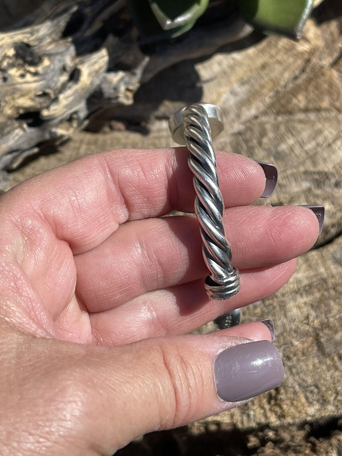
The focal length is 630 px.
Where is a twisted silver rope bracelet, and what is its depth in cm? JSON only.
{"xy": [209, 200], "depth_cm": 16.4}
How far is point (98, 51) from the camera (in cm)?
22.2
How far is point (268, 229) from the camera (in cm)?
17.1
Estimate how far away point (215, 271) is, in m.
0.163
